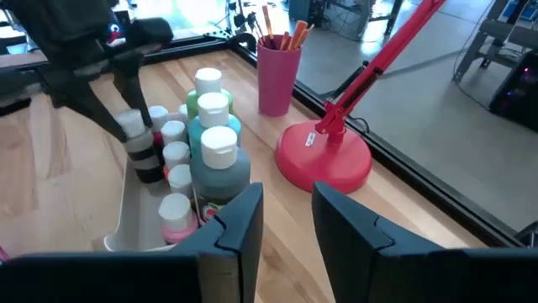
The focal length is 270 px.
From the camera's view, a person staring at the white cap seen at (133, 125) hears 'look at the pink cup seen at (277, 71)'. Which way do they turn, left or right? Right.
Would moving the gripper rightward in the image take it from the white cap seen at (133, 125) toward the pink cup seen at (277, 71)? Yes.
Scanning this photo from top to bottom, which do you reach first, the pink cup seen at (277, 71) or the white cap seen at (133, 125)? The pink cup.
